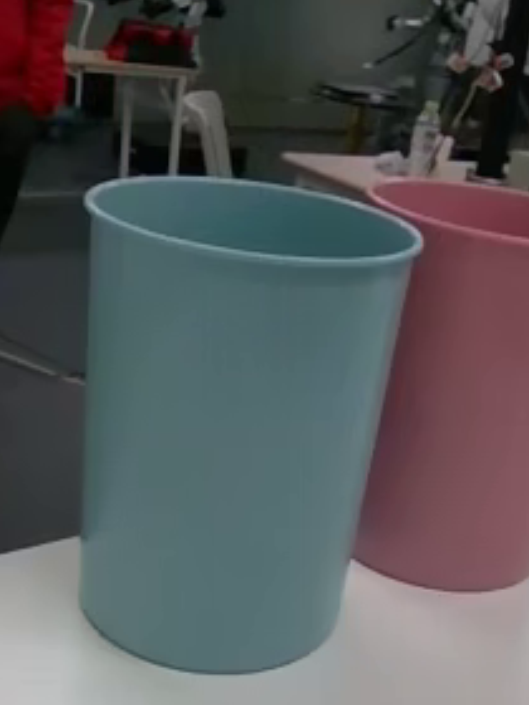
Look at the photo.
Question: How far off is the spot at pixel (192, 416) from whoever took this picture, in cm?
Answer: 40.8cm.

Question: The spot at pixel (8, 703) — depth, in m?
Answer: 0.421m.

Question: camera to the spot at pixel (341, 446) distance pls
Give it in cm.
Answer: 43.5cm.

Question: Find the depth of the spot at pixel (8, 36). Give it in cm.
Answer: 189.6cm.

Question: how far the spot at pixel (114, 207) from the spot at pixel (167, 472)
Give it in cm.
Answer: 12.5cm.

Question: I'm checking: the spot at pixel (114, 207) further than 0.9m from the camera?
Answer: No.

